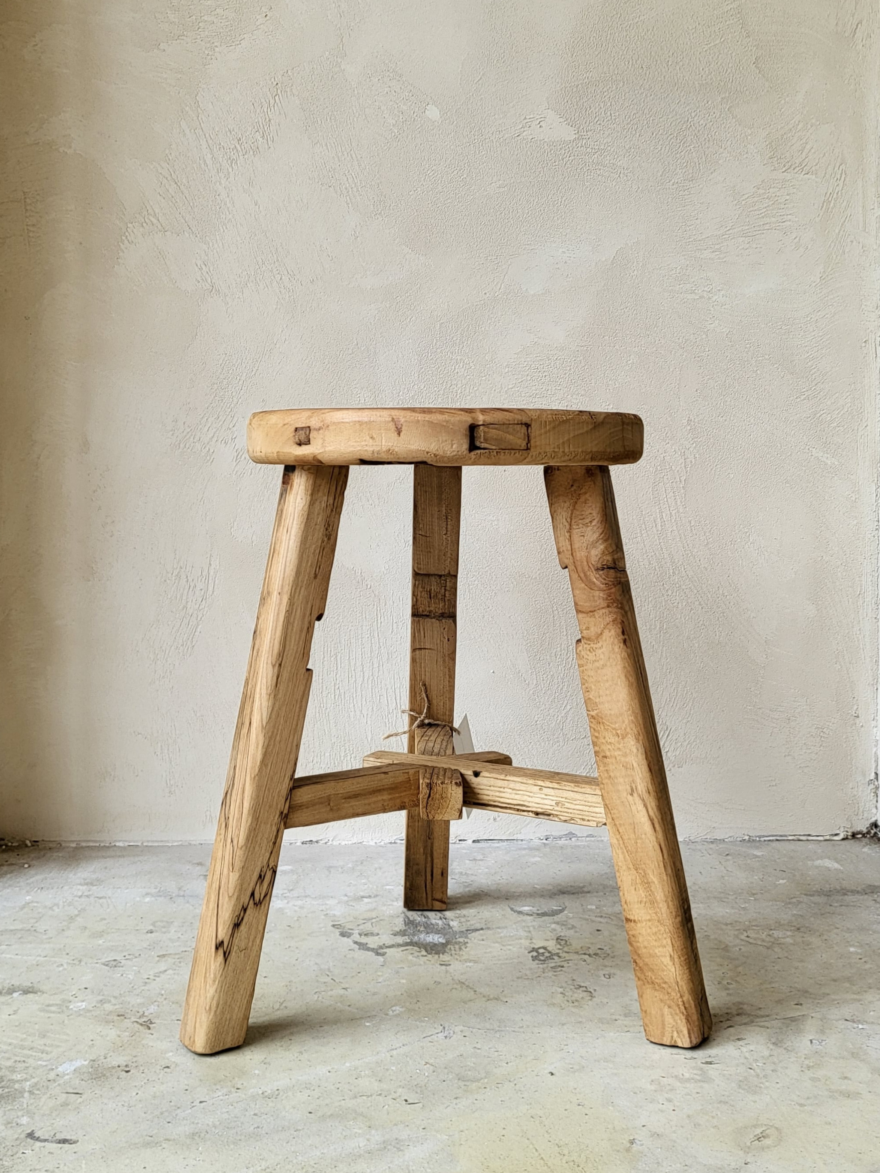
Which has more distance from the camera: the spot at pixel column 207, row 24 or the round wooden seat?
The spot at pixel column 207, row 24
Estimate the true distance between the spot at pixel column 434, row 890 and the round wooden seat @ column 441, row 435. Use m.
0.57 m
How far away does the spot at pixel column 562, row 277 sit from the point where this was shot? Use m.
1.90 m
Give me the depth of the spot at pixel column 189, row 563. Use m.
1.90 m
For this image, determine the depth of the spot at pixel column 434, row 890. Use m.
1.67 m
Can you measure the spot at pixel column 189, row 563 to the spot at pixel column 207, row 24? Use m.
0.59 m
